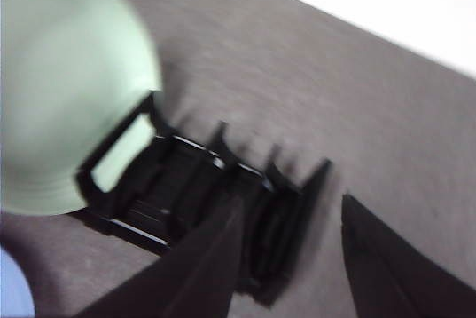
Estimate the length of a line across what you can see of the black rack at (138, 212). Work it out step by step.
Real size ≈ 18.1 cm
Opposite edges: (91, 153), (304, 235)
Apparent size = √((304 - 91)² + (235 - 153)²) = 228 px
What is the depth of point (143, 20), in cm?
53.7
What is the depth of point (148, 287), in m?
0.075
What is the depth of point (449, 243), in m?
0.438
